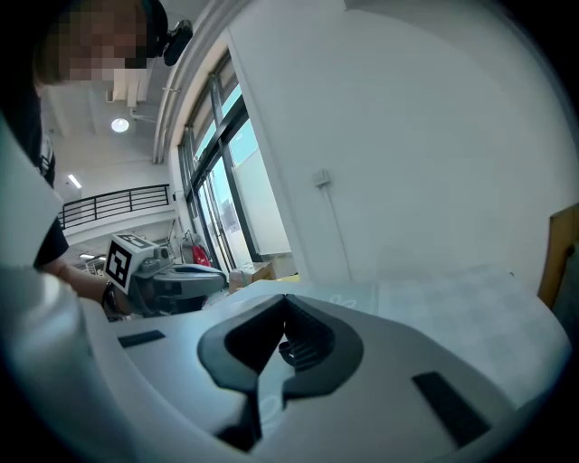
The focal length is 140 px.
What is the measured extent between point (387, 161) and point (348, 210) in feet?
1.05

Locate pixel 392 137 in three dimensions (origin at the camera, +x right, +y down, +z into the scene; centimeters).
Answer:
(49.8, -44.2, 48.3)

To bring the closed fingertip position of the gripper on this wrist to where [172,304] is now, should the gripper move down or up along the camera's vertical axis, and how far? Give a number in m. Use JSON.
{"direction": "down", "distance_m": 0.058}

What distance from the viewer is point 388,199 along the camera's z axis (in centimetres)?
57.4

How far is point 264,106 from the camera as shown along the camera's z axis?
0.86 metres

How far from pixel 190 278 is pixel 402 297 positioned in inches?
20.04

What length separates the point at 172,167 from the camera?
3129 mm

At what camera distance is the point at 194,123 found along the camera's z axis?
8.994 feet

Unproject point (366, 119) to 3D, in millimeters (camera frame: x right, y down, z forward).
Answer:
(401, -557, 525)

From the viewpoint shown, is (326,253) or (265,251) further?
(265,251)

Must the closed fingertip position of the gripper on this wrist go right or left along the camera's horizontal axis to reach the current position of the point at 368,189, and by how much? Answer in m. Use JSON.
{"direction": "right", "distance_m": 0.418}

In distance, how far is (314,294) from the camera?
517mm

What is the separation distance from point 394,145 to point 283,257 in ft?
5.01

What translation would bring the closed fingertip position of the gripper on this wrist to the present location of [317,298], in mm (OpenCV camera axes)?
(121, 209, 370)

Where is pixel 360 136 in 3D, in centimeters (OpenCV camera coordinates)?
(37.2, -47.9, 57.2)

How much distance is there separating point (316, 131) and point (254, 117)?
0.60 m

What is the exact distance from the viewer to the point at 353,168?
0.64m

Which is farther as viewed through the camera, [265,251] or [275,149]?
[265,251]

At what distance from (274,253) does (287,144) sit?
122.4 cm

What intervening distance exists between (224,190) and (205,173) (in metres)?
0.78

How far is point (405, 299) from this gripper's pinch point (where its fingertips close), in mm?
417

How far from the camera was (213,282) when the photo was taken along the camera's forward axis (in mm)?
179

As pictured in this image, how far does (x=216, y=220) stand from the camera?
7.528 ft

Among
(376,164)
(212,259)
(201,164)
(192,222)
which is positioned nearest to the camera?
(376,164)

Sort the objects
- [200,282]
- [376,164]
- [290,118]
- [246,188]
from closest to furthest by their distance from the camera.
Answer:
[200,282], [376,164], [290,118], [246,188]

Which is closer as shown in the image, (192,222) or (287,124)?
(287,124)

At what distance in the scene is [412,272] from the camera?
0.55 metres
